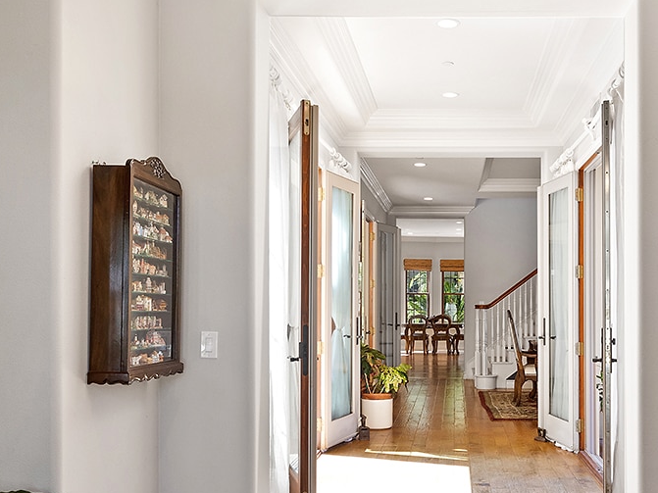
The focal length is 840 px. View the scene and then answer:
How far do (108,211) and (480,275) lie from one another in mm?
8786

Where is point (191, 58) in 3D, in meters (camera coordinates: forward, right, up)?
(4.17, -0.60, 0.86)

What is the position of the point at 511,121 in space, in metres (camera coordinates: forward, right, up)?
(7.47, 1.65, 1.11)

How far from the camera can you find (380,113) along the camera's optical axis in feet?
24.7

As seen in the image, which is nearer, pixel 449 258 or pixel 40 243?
pixel 40 243

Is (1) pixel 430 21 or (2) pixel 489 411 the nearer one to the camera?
(1) pixel 430 21

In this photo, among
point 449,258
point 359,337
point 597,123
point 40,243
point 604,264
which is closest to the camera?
point 40,243

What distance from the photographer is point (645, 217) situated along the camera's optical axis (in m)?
3.73

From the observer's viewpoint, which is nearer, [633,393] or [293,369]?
[633,393]

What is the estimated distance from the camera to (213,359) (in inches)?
158

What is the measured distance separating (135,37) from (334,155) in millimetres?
3707

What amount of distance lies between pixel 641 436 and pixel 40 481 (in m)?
2.49

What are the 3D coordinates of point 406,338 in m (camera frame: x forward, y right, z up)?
(16.98, 1.63, -1.89)

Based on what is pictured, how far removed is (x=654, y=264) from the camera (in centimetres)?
371

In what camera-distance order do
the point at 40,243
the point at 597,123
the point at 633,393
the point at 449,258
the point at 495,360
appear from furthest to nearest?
the point at 449,258, the point at 495,360, the point at 597,123, the point at 633,393, the point at 40,243

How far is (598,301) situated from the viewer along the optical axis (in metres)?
5.95

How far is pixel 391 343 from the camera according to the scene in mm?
12141

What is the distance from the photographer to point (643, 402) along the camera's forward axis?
3642mm

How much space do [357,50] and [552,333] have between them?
3.30 m

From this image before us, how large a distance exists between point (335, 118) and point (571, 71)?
2.15 m

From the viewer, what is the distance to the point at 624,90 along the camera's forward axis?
449 cm

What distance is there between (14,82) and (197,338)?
1.38 metres

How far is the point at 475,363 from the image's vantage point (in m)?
11.3
